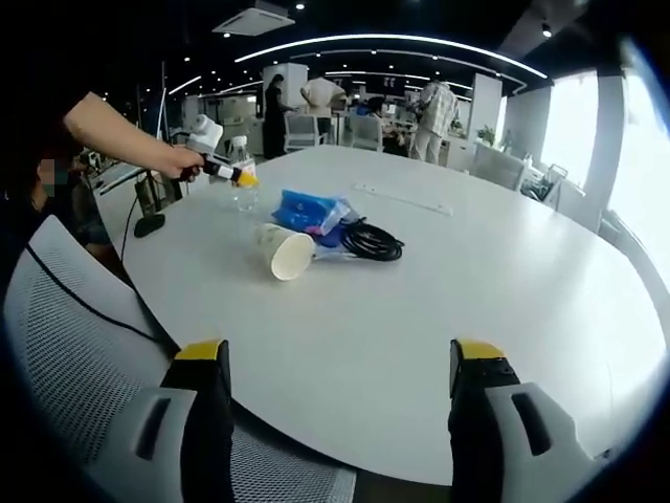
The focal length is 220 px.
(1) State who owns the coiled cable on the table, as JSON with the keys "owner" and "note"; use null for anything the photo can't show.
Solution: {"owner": null, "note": "The photo doesn't show who owns the cable."}
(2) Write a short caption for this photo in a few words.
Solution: Grippers at a white office table
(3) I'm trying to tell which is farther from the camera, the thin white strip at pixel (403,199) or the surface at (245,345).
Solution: thin white strip at pixel (403,199)
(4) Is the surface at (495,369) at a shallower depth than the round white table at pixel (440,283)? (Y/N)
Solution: Y
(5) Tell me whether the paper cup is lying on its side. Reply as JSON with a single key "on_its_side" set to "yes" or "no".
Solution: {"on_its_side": "yes"}
